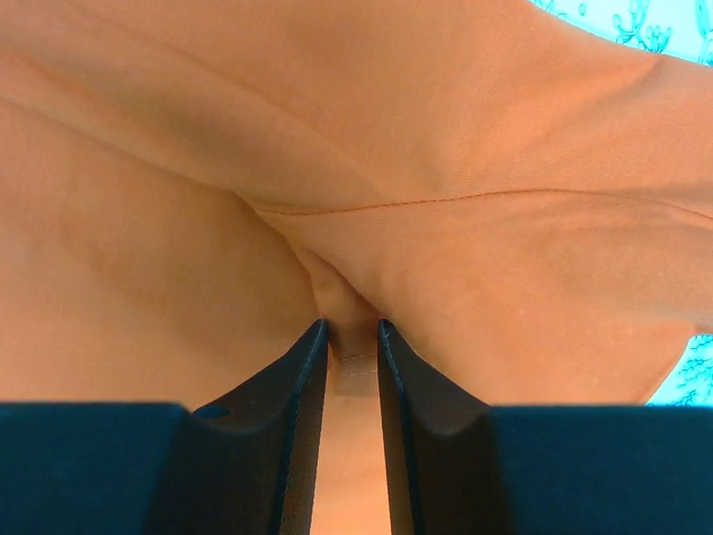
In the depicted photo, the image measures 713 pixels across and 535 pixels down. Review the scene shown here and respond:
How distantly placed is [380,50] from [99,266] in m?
0.103

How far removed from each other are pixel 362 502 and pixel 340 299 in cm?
10.4

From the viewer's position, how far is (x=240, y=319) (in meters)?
0.148

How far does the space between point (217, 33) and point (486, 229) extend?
9.9 centimetres

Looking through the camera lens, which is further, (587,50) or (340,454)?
(340,454)

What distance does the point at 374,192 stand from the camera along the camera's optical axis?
13.5cm

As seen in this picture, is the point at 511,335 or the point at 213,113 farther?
the point at 511,335

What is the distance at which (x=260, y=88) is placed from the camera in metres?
0.120

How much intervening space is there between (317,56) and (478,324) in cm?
10.2

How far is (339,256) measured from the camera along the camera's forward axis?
138 mm

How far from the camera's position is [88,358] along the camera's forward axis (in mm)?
144

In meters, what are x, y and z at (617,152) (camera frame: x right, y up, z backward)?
(0.087, 0.038, -0.146)

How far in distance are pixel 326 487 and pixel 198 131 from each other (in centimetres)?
14.8

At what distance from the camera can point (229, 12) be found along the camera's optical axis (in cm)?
11.2

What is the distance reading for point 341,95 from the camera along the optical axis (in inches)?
4.92

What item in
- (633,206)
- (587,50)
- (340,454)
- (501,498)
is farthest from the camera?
(340,454)

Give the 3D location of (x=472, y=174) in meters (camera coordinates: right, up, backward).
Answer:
(0.036, 0.029, -0.138)

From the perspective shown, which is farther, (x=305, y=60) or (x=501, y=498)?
(x=305, y=60)

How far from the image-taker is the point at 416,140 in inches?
5.15

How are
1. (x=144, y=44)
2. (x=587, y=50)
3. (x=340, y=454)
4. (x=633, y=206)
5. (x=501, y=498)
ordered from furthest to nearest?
(x=340, y=454) → (x=633, y=206) → (x=587, y=50) → (x=144, y=44) → (x=501, y=498)

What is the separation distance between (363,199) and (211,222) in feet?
0.152

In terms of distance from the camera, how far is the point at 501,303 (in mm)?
159

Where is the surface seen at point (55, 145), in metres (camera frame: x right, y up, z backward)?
(-0.081, 0.033, -0.118)
